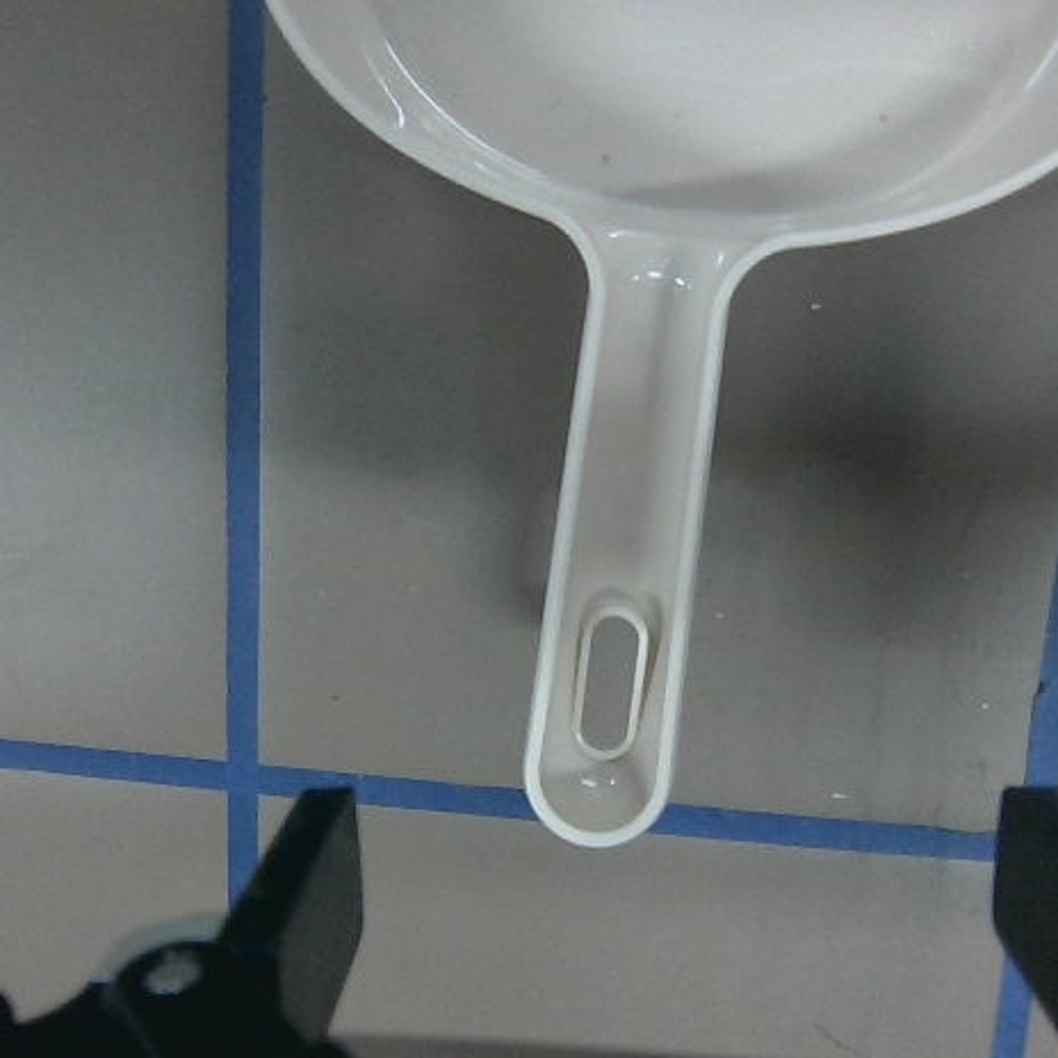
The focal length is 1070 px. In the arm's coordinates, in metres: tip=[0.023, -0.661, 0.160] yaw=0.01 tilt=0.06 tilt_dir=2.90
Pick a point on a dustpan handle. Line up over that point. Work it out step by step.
Dustpan handle: pixel (621, 591)
Where the gripper would land: (682, 663)
Offset right in the picture ≈ -0.014 m
Offset up in the picture ≈ 0.013 m
Picture right, in the arm's axes = (cos(yaw), sin(yaw)) = (cos(0.01), sin(0.01)) = (1.000, 0.010)
Picture up, in the arm's axes = (-sin(yaw), cos(yaw)) = (-0.010, 1.000)
Move = offset right · picture right + offset up · picture up = -0.014 · (1.000, 0.010) + 0.013 · (-0.010, 1.000) = (-0.014, 0.013) m
Goal = tip + move = (0.023, -0.661) + (-0.014, 0.013) = (0.009, -0.648) m
Length of the move = √((-0.014)² + 0.013²) = 0.019 m
Lined up to begin with (within 0.02 m)? 0.019 < 0.02, so yes
